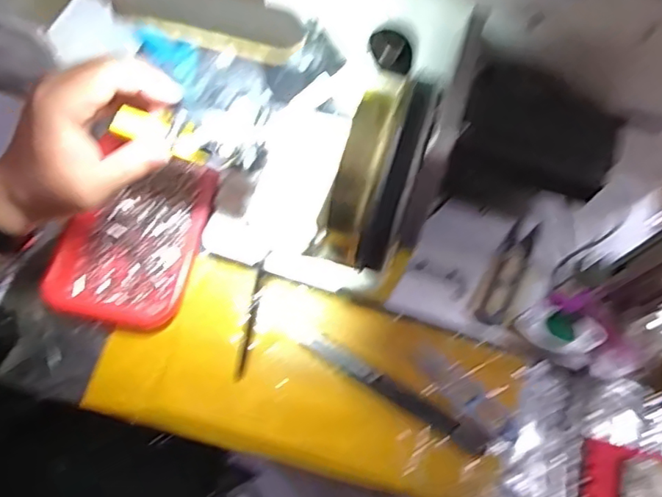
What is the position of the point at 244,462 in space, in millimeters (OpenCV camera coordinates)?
(-85, 210, 547)

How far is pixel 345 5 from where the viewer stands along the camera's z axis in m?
0.419

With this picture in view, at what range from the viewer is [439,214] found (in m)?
0.455

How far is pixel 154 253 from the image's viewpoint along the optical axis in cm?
46.3

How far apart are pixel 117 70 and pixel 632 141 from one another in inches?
14.71

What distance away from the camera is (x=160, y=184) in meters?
0.484

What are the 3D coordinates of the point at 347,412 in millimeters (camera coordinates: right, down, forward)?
(13, 125, 422)

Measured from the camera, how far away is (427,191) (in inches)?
11.32

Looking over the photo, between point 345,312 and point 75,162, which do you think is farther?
point 345,312

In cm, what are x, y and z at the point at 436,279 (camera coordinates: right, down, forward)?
(8.3, 2.4, 44.0)

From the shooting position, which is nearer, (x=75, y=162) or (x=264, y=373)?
(x=75, y=162)

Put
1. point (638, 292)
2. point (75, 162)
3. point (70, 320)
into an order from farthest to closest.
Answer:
point (70, 320), point (638, 292), point (75, 162)

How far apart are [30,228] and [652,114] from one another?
0.462 metres

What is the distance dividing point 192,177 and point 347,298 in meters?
0.174

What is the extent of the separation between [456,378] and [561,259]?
0.133 metres

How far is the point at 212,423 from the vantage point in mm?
418

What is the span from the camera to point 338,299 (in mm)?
449

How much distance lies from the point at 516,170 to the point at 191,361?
0.934 feet

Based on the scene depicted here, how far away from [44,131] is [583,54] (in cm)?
35.8

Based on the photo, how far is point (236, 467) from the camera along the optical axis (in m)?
0.546

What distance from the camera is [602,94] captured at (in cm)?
39.2

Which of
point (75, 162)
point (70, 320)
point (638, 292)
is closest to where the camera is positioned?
point (75, 162)
